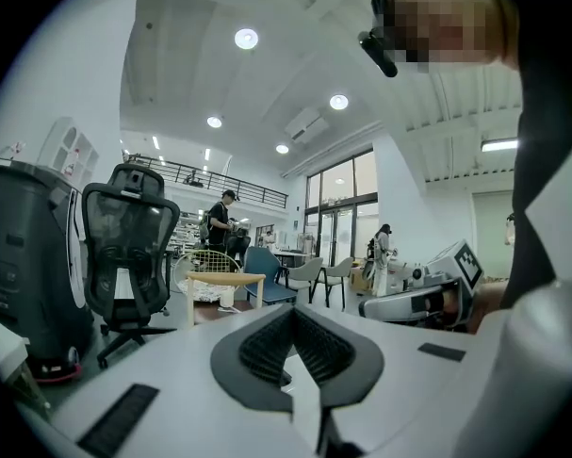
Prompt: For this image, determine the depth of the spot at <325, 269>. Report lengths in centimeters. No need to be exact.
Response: 175 centimeters

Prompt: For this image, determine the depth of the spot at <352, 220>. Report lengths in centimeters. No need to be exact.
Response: 441 centimeters

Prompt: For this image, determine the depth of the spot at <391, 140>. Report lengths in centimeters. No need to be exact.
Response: 318 centimeters

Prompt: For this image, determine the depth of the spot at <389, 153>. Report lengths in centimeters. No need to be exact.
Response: 323 centimeters

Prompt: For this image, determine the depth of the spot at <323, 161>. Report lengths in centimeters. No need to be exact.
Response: 539 centimeters

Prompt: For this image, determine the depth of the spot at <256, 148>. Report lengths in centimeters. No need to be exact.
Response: 594 centimeters

